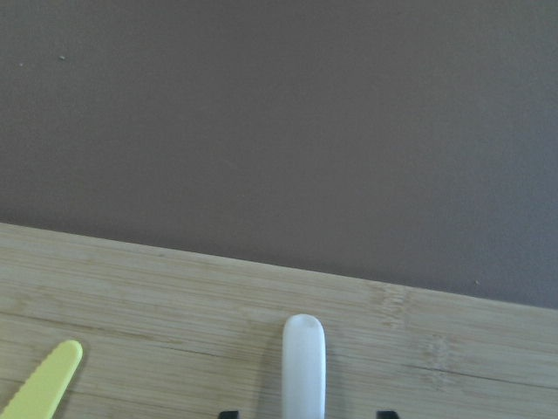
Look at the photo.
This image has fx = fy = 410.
Looking through the camera, point (x=4, y=132) is about 8 inches away.
The estimated depth of point (x=44, y=101) from the camera is 9 inches.
Point (x=221, y=296) sits 7 inches from the camera.
In this image, the depth of point (x=542, y=125) is roughly 9 inches.
Point (x=427, y=102) appears at a camera distance of 9 inches.
A string stretched from point (x=542, y=125) to point (x=4, y=132) would measure 12 inches.
